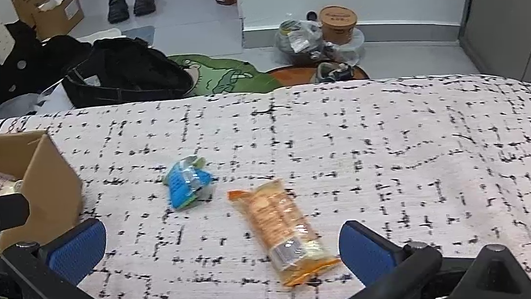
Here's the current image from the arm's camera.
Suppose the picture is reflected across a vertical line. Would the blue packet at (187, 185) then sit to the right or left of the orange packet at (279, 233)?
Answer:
right
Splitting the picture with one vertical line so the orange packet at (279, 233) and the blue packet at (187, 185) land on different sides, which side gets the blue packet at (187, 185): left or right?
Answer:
left
